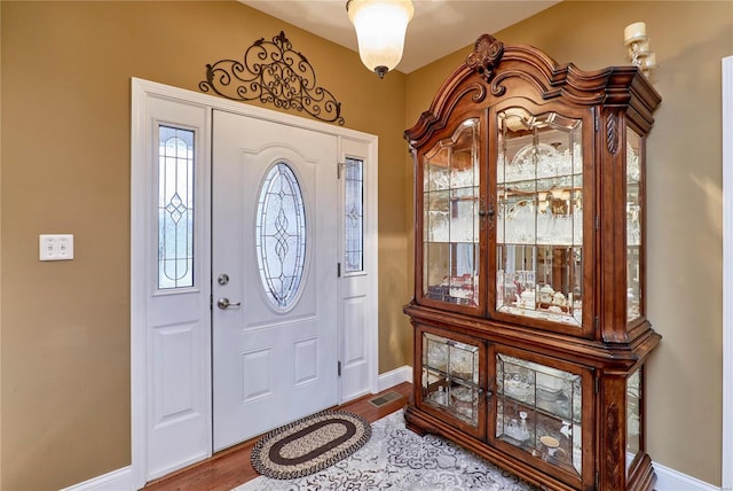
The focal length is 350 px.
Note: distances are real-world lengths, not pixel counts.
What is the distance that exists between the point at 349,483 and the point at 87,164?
214cm

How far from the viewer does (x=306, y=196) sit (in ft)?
8.27

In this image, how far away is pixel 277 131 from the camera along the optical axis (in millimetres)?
2381

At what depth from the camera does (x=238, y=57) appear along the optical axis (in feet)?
7.25

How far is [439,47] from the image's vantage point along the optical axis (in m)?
2.78

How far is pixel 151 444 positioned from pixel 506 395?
198cm

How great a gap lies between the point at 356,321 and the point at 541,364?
150 centimetres

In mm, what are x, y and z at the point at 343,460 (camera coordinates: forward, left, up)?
(2086, 140, -1282)

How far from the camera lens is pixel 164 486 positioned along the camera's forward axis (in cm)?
190

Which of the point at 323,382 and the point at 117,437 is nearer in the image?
the point at 117,437

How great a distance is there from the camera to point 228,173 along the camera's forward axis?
2.17m

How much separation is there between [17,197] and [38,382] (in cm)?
86

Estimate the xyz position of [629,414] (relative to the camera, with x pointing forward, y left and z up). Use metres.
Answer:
(1.77, -1.33, -0.86)

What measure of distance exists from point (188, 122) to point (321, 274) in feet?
4.30

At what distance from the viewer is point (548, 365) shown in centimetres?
173

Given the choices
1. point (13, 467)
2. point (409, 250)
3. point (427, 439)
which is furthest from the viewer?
point (409, 250)

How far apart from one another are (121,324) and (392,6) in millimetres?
2005

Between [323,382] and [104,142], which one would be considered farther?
[323,382]

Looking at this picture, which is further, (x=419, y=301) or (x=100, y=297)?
(x=419, y=301)

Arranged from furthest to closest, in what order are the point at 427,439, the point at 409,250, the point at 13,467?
the point at 409,250 → the point at 427,439 → the point at 13,467

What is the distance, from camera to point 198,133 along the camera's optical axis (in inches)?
81.4

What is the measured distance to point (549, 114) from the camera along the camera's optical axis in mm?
1732

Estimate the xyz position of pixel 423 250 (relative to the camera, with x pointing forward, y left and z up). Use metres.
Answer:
(2.40, -0.39, -0.04)
